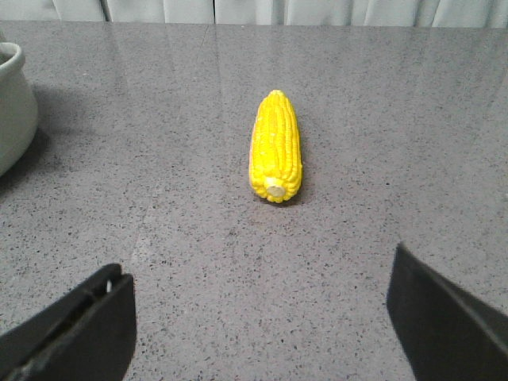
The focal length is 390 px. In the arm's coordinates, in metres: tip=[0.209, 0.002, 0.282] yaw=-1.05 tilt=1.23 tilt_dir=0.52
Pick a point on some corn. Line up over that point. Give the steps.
Corn: pixel (275, 160)
Spot straight below the gripper: below the picture
Gap right in the picture ≈ 0.015 m
Gap up in the picture ≈ 0.216 m
Picture right, in the arm's axes = (cos(yaw), sin(yaw)) = (cos(-1.05), sin(-1.05)) = (0.498, -0.867)
Picture up, in the arm's axes = (-sin(yaw), cos(yaw)) = (0.867, 0.498)
Move = gap right × picture right + gap up × picture up = 0.015 × (0.498, -0.867) + 0.216 × (0.867, 0.498) = (0.195, 0.095) m
New position = tip + move = (0.209, 0.002) + (0.195, 0.095) = (0.404, 0.097) m
Length of the move = √(0.195² + 0.095²) = 0.217 m
Lined up to begin with (within 0.02 m)? 0.217 ≥ 0.02, so no
